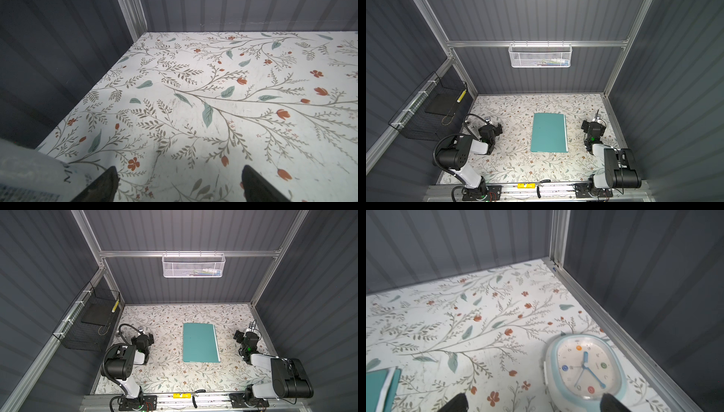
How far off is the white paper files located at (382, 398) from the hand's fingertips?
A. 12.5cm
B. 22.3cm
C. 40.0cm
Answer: B
